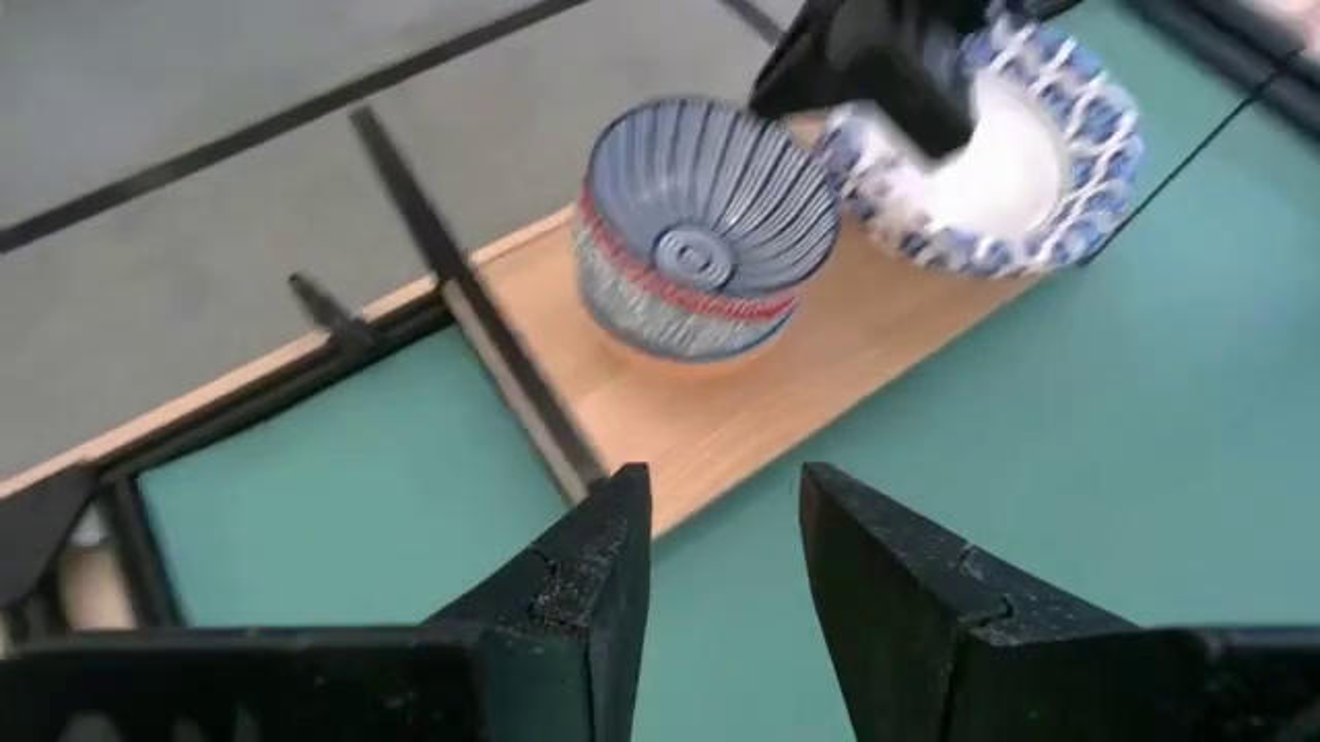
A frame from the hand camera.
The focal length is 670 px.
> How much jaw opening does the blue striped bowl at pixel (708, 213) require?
111mm
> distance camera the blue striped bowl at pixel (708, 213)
333mm
